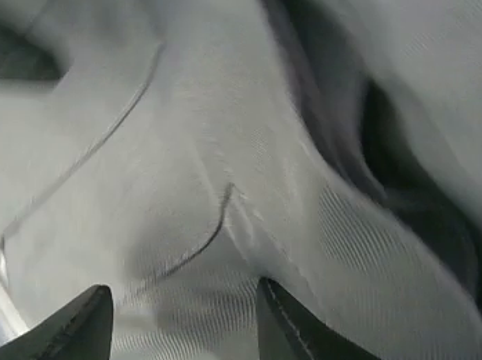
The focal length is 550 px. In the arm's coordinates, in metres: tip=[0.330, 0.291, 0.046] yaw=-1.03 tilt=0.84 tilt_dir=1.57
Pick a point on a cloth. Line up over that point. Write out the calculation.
Cloth: pixel (181, 331)
Going straight down, the gripper lands at: (202, 285)
Gap right in the picture ≈ -0.007 m
Gap up in the picture ≈ -0.019 m
Picture right, in the arm's axes = (cos(yaw), sin(yaw)) = (cos(-1.03), sin(-1.03)) = (0.515, -0.857)
Picture up, in the arm's axes = (-sin(yaw), cos(yaw)) = (0.857, 0.515)
Move = gap right * picture right + gap up * picture up = -0.007 * (0.515, -0.857) + (-0.019) * (0.857, 0.515) = (-0.020, -0.004) m
New position = tip + move = (0.330, 0.291) + (-0.020, -0.004) = (0.310, 0.287) m
Length of the move = sqrt((-0.020)^2 + (-0.004)^2) = 0.02040 m
Already lined up (within 0.02 m)? 0.02040 >= 0.02, so no
